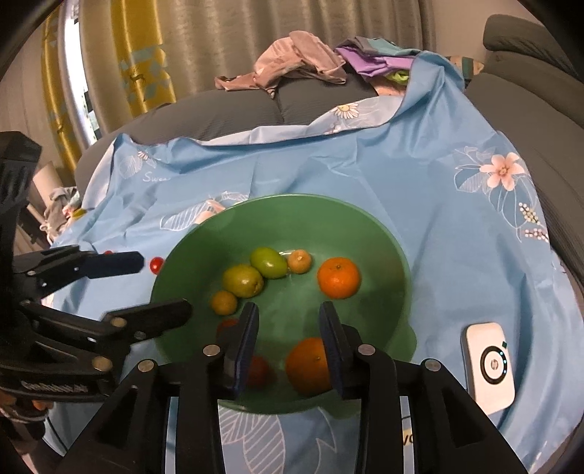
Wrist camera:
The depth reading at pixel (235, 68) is 734 mm.
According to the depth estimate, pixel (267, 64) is 455 mm from the camera.
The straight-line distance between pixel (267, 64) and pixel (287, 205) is 510 mm.
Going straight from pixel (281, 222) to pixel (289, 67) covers 473 mm.
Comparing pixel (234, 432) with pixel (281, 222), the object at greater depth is pixel (281, 222).
